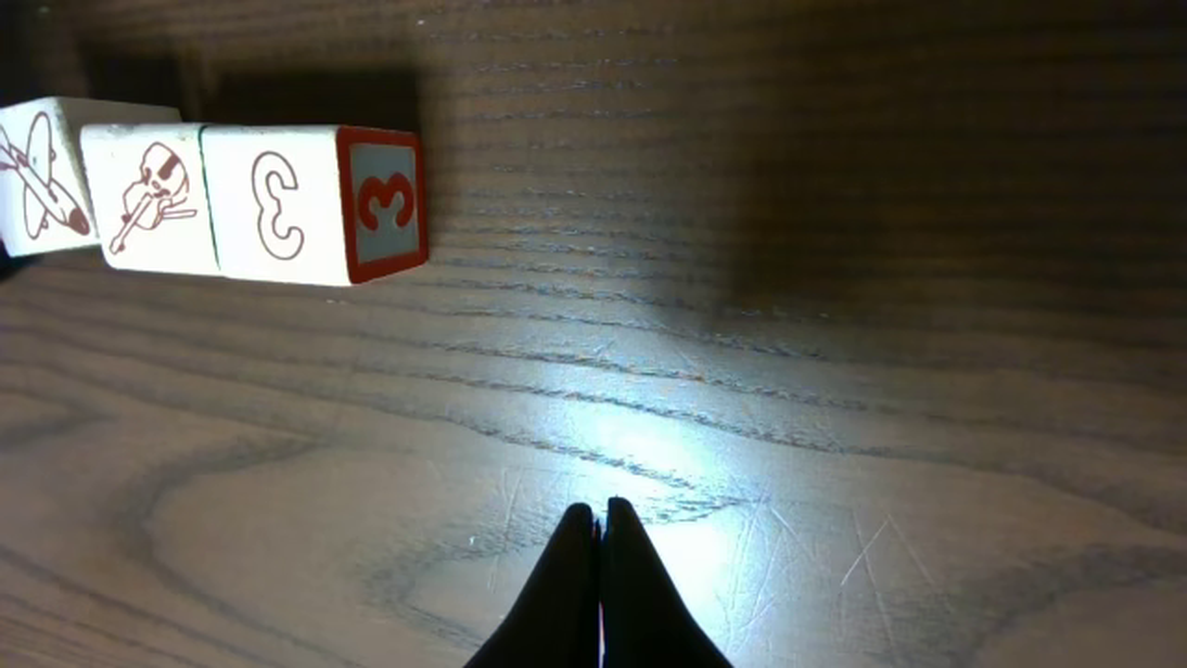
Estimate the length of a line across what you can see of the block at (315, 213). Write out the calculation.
Physical span ≈ 2.8 cm
Edge pixels: (315, 127), (315, 282)
Span in pixels = 282 - 127 = 155 px
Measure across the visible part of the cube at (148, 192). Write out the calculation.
Physical span ≈ 2.8 cm
Edge pixels: (141, 125), (157, 270)
Span in pixels = sqrt((157 - 141)^2 + (270 - 125)^2) = 146 px
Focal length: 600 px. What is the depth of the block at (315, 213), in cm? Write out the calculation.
Depth = focal length * physical span / span in pixels = 600 * 2.8 / 155 = 10.8 cm
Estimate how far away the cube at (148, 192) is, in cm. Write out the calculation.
Depth = focal length * physical span / span in pixels = 600 * 2.8 / 146 = 11.5 cm
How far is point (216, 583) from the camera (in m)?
0.189
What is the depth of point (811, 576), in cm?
13.3
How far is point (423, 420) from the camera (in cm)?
15.1
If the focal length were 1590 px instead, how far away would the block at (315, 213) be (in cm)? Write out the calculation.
Depth = focal length * physical span / span in pixels = 1590 * 2.8 / 155 = 28.7 cm
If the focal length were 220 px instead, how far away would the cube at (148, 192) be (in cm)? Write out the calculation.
Depth = focal length * physical span / span in pixels = 220 * 2.8 / 146 = 4.2 cm
